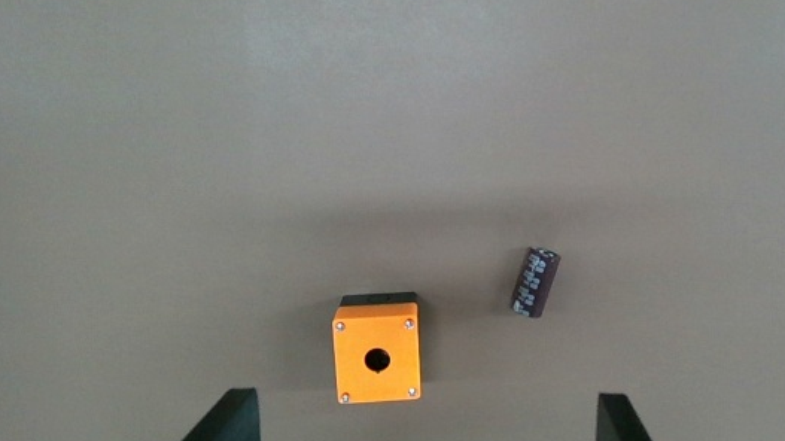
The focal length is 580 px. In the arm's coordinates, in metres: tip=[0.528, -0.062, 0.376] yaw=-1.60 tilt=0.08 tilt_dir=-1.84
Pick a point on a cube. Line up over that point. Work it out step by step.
Cube: pixel (377, 356)
Spot straight below the gripper: (422, 207)
Error right in the image ≈ -0.043 m
Error up in the image ≈ -0.127 m
Image right, in the arm's axes = (cos(yaw), sin(yaw)) = (cos(-1.60), sin(-1.60)) = (-0.029, -1.000)
Image up, in the arm's axes = (-sin(yaw), cos(yaw)) = (1.000, -0.029)
Move = error right * image right + error up * image up = -0.043 * (-0.029, -1.000) + (-0.127) * (1.000, -0.029) = (-0.126, 0.047) m
Goal = tip + move = (0.528, -0.062) + (-0.126, 0.047) = (0.402, -0.015) m
Distance to move = sqrt((-0.126)^2 + 0.047^2) = 0.134 m
Lined up before the move (within 0.02 m)? 0.134 >= 0.02, so no
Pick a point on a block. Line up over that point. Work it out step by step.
Block: pixel (534, 285)
Spot straight below the gripper: (422, 207)
Error right in the image ≈ 0.100 m
Error up in the image ≈ -0.072 m
Image right, in the arm's axes = (cos(yaw), sin(yaw)) = (cos(-1.60), sin(-1.60)) = (-0.029, -1.000)
Image up, in the arm's axes = (-sin(yaw), cos(yaw)) = (1.000, -0.029)
Move = error right * image right + error up * image up = 0.100 * (-0.029, -1.000) + (-0.072) * (1.000, -0.029) = (-0.075, -0.098) m
Goal = tip + move = (0.528, -0.062) + (-0.075, -0.098) = (0.453, -0.160) m
Distance to move = sqrt((-0.075)^2 + (-0.098)^2) = 0.123 m
Lined up before the move (within 0.02 m)? 0.123 >= 0.02, so no
